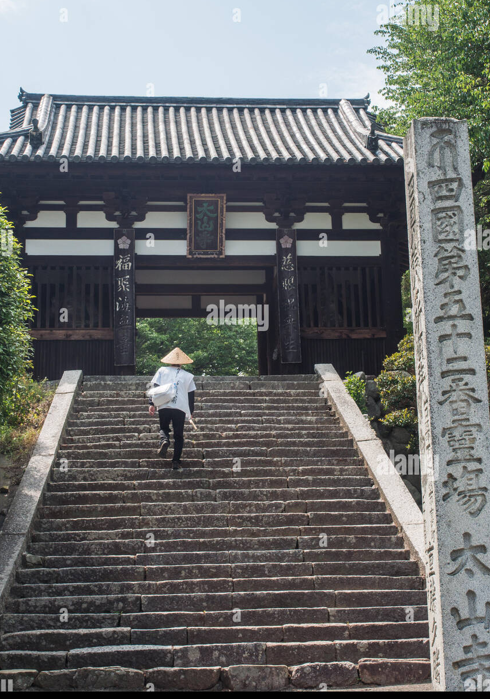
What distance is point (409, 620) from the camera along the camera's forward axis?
6.81 meters

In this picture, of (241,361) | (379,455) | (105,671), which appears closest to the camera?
(105,671)

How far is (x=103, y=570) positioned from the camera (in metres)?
7.29

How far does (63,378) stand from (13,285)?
11.0 ft

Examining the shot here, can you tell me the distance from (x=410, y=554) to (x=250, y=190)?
329 inches

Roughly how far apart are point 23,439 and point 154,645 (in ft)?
13.9

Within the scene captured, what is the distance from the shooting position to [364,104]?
1799cm

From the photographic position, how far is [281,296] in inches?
535

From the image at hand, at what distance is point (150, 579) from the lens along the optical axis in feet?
24.0

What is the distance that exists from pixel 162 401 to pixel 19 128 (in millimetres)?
9017

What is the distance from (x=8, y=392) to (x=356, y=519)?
13.8 feet

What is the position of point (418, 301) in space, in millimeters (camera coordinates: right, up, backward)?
(1346, 369, -5585)

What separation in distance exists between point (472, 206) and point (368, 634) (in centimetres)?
390

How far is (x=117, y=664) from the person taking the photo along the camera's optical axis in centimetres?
612

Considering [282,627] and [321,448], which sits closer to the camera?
[282,627]

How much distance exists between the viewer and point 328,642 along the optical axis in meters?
6.38

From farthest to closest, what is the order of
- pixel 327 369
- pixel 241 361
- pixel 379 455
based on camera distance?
1. pixel 241 361
2. pixel 327 369
3. pixel 379 455

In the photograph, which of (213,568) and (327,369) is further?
(327,369)

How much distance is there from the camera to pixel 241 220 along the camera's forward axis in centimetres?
1422

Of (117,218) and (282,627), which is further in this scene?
(117,218)

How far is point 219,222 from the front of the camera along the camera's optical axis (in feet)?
45.5

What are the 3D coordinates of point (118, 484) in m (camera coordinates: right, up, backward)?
(-1.55, -1.64, -8.79)

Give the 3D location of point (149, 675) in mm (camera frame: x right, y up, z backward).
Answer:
(-788, -2676, -5925)
